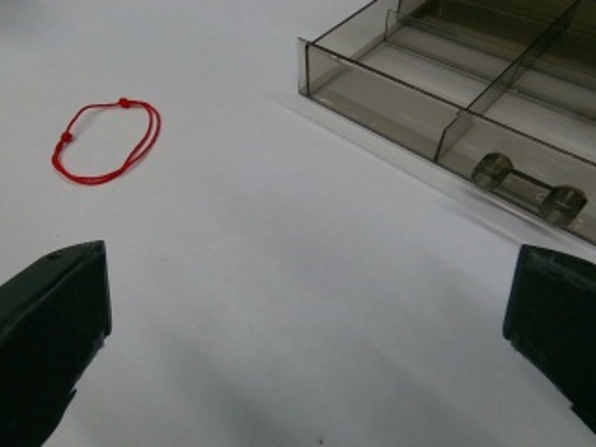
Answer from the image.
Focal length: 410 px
Ranking the spot at pixel x=315, y=138 and the spot at pixel x=380, y=257 by distance from the camera, which comes out farther?
The spot at pixel x=315, y=138
Which is farther away in this picture, the spot at pixel x=196, y=133 or the spot at pixel x=198, y=270?
The spot at pixel x=196, y=133
How far from the camera would you say the small handle at x=529, y=192 is, in m?
0.157 m
Which sits further from the lens, the spot at pixel x=300, y=233 or the spot at pixel x=516, y=282?
The spot at pixel x=300, y=233
How much distance separates the camera from the spot at pixel x=403, y=123, in m?
0.179 m
What's the spatial distance between the small handle at x=529, y=192 and the spot at pixel x=198, y=270, in m?
0.126 m
